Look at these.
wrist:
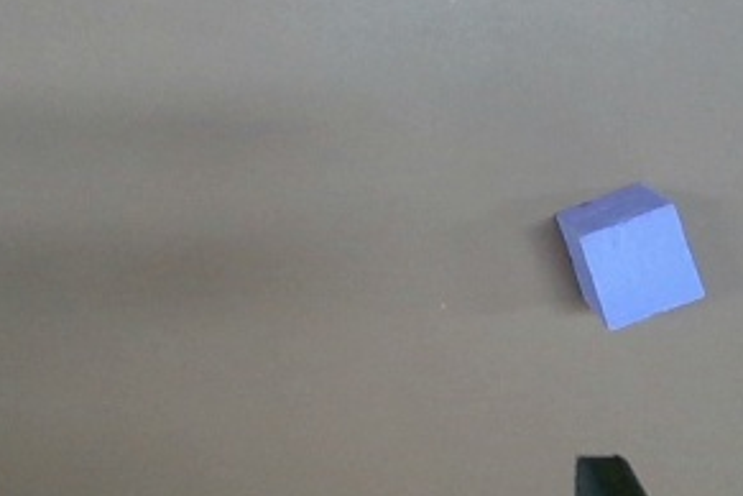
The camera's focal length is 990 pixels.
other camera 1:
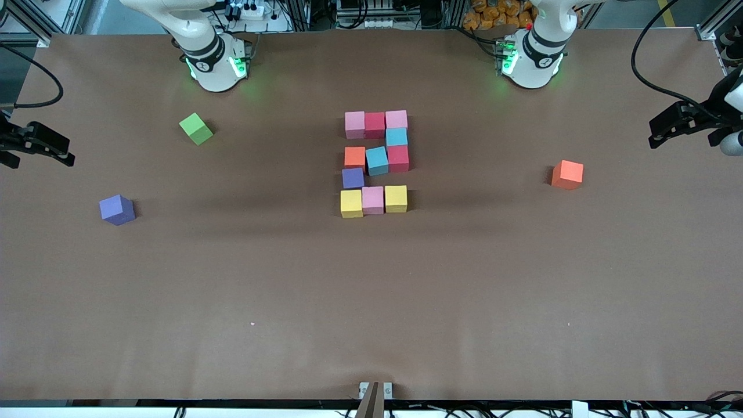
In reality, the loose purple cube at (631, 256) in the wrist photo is 6.6 centimetres wide.
